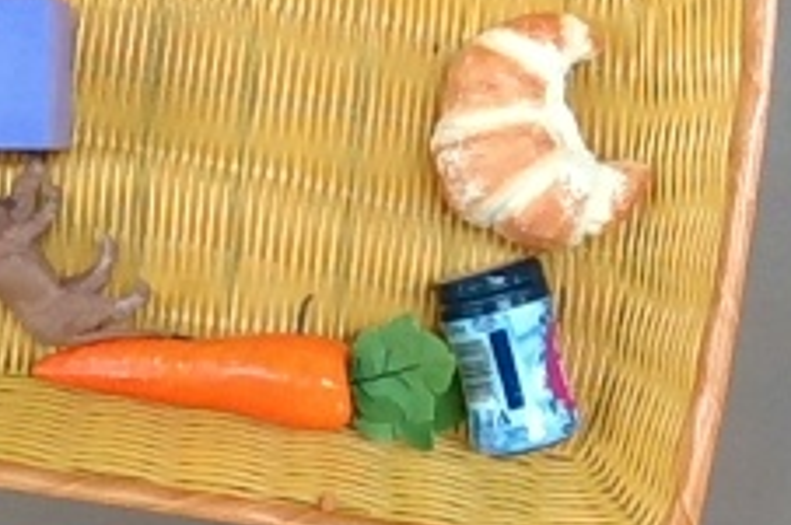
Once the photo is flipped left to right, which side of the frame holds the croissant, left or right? Left
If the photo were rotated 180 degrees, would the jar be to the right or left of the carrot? Left
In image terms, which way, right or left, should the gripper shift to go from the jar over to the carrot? Left
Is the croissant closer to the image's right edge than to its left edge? Yes
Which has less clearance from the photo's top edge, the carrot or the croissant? The croissant
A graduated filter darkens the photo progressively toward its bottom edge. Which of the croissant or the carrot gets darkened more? The carrot
